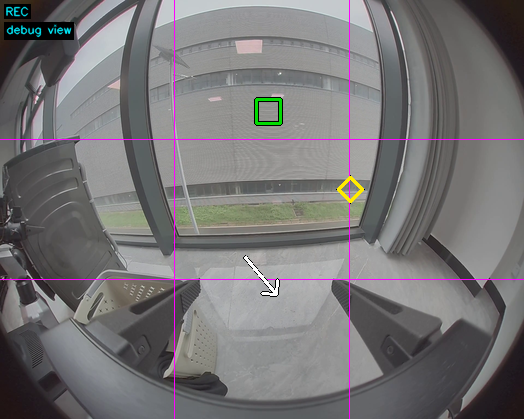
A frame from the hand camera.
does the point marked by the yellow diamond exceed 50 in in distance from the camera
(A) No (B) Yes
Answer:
(A) No
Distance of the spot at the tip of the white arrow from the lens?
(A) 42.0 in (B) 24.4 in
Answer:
(B) 24.4 in
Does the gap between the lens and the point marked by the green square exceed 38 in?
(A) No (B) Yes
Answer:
(A) No
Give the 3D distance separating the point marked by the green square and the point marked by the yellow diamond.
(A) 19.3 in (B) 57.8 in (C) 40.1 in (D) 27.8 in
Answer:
(D) 27.8 in
